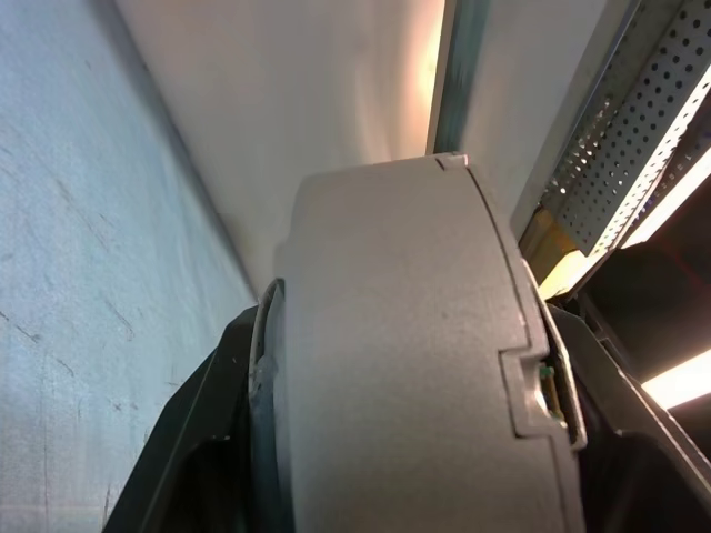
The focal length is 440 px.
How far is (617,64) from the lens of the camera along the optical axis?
671mm

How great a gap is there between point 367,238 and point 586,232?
3.064ft

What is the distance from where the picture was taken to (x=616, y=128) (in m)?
0.736

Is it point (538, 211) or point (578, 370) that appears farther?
point (538, 211)

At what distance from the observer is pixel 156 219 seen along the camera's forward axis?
35.8cm

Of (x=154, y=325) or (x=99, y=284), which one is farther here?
(x=154, y=325)

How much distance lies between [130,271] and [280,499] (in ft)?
0.794

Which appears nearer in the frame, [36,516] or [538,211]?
[36,516]

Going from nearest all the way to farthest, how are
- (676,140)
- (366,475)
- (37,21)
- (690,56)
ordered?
(366,475) < (37,21) < (690,56) < (676,140)

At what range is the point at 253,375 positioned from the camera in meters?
0.069

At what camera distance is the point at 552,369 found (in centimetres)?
6.5

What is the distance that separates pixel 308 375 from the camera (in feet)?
0.204

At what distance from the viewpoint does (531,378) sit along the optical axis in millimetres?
61

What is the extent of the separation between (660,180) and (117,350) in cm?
92.3

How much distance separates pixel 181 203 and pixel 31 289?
323 millimetres

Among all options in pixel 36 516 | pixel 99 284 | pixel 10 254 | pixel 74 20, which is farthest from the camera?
pixel 74 20

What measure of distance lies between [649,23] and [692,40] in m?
0.060

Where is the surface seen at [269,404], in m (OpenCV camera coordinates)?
(-0.013, 0.020, 0.066)

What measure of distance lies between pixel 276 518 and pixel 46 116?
0.245 m

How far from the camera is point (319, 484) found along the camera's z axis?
0.058 metres

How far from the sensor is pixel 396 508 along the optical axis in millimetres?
57

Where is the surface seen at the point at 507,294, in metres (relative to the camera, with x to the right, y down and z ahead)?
(0.022, 0.004, 0.065)

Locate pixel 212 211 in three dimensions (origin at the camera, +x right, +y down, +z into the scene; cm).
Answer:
(-21.6, -9.0, 66.1)
